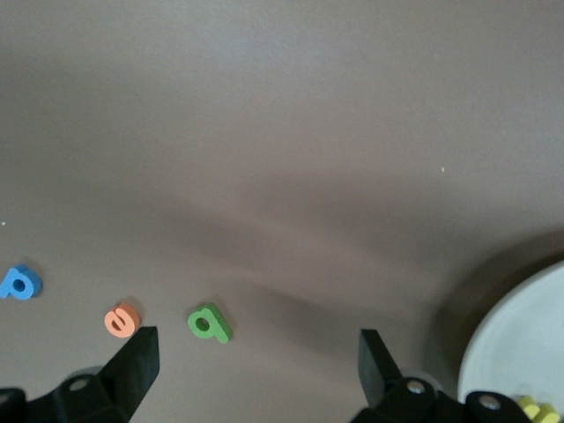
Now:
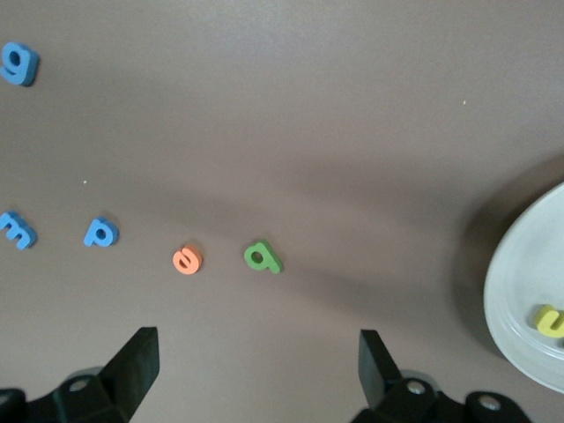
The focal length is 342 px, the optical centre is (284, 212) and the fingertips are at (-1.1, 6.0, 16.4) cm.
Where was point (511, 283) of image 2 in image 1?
[488, 367]
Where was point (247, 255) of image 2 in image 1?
[191, 320]
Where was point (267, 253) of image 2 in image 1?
[214, 320]
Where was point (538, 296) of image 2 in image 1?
[517, 385]
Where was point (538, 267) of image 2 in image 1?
[517, 353]
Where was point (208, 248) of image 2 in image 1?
[147, 309]
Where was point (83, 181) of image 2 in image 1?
[2, 222]
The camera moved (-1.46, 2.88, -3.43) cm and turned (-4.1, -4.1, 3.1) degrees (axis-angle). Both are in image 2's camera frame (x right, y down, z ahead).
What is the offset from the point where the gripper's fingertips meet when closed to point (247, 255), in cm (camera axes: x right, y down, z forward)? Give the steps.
In image 1: (191, 320)
Lens distortion: small
Without the rotation = (191, 320) rotated by (4.1, 4.1, -3.1) degrees = (223, 296)
Shift in y = 296 - 255 = 41 px
Pixels from centre = 296 - 212 = 84 px
Depth = (focal length * move down - pixels from centre * move ahead) / shift = (342 * 2.88 - 84 * (-3.43)) / 41 = (984.96 - (-288.12)) / 41 = 1273.08 / 41 = 31.1 cm
Right of the camera = (x - centre x) * depth / focal length = (247 - 284) * 31.1 / 342 = -3.4 cm
Down from the camera = (y - centre y) * depth / focal length = (255 - 212) * 31.1 / 342 = 3.9 cm
From the fingertips = (right, down, depth) - fingertips = (-3.4, 3.9, 31.1) - (-1.1, 6.0, 16.4) = (-2.3, -2.1, 14.7) cm
Would the fingertips close on that exact spot? no
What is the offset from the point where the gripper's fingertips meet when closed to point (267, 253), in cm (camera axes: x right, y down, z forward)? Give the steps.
In image 1: (214, 320)
Lens distortion: small
Without the rotation = (214, 320) rotated by (4.1, 4.1, -3.1) degrees = (245, 295)
Shift in y = 295 - 253 = 42 px
Pixels from centre = 295 - 212 = 83 px
Depth = (focal length * move down - pixels from centre * move ahead) / shift = (342 * 2.88 - 83 * (-3.43)) / 42 = (984.96 - (-284.69)) / 42 = 1269.65 / 42 = 30.2 cm
Right of the camera = (x - centre x) * depth / focal length = (267 - 284) * 30.2 / 342 = -1.5 cm
Down from the camera = (y - centre y) * depth / focal length = (253 - 212) * 30.2 / 342 = 3.6 cm
From the fingertips = (right, down, depth) - fingertips = (-1.5, 3.6, 30.2) - (-1.1, 6.0, 16.4) = (-0.4, -2.4, 13.8) cm
Would the fingertips close on that exact spot? no
